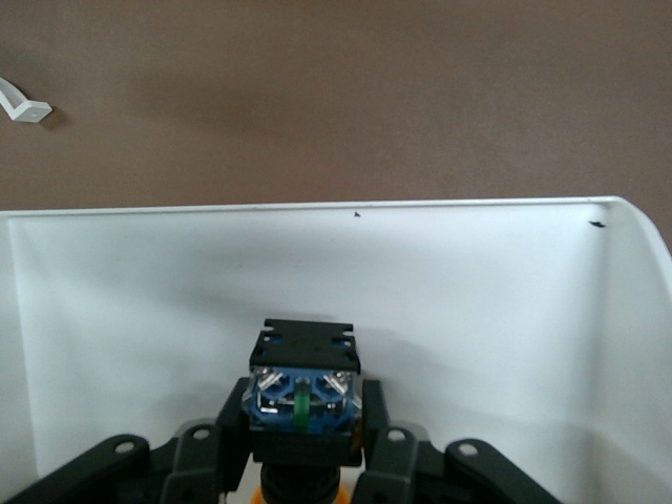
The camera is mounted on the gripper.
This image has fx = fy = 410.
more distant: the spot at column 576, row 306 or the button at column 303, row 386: the spot at column 576, row 306
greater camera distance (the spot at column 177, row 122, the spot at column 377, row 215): the spot at column 177, row 122
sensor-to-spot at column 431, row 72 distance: 34.8 centimeters
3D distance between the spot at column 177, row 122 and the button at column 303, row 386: 32.5 centimeters
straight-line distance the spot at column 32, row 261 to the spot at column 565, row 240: 25.9 centimeters
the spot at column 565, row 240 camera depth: 21.1 centimeters
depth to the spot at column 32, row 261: 18.2 centimeters
